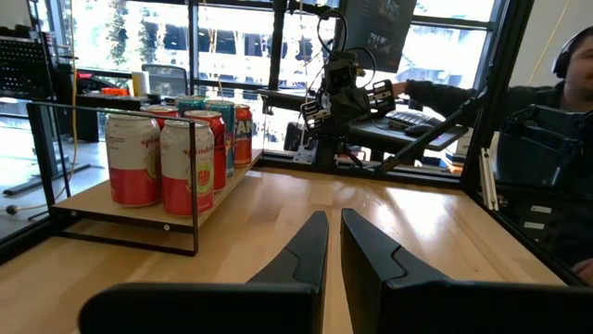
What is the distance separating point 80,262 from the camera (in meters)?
0.360

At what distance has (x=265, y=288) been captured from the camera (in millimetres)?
35

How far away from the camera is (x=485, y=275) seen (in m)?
0.414

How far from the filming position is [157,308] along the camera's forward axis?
35mm

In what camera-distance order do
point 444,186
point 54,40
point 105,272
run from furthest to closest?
point 54,40 > point 444,186 > point 105,272

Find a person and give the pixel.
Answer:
[519, 102]

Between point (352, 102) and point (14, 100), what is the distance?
2.451 metres

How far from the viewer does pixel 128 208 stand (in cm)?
40.1

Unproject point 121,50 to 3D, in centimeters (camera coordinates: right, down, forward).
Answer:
(-185.7, -125.0, 311.1)

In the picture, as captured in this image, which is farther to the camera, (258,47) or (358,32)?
(258,47)

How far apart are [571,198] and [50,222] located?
1040 millimetres

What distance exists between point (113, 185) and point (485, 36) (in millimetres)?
3883

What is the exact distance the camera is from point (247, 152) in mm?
612

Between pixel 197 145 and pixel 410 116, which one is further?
pixel 410 116

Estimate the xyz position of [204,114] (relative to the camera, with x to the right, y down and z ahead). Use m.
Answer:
(-0.134, -0.078, 0.424)

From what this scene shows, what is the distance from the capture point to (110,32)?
10.014 ft

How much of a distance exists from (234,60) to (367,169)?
2.906 metres

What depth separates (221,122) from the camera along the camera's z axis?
0.442 m
